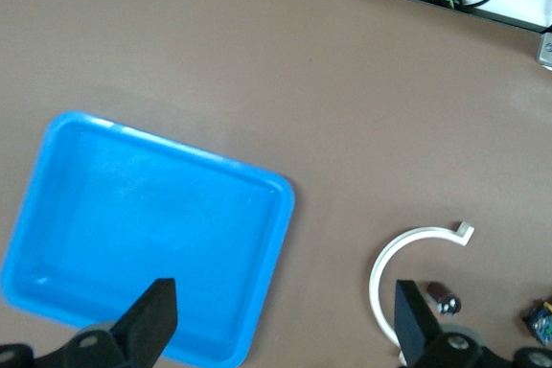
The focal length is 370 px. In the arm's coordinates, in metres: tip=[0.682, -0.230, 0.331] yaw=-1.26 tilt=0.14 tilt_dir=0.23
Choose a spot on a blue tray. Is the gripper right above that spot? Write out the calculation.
Blue tray: pixel (127, 207)
Where the gripper would land: (299, 219)
Error right in the image ≈ -0.232 m
Error up in the image ≈ 0.019 m
Image right, in the arm's axes = (cos(yaw), sin(yaw)) = (cos(-1.26), sin(-1.26)) = (0.306, -0.952)
Image up, in the arm's axes = (-sin(yaw), cos(yaw)) = (0.952, 0.306)
Move = error right · image right + error up · image up = -0.232 · (0.306, -0.952) + 0.019 · (0.952, 0.306) = (-0.053, 0.227) m
Goal = tip + move = (0.682, -0.230) + (-0.053, 0.227) = (0.629, -0.003) m
Length of the move = √((-0.053)² + 0.227²) = 0.233 m
Lined up (within 0.02 m)? 0.233 ≥ 0.02, so no
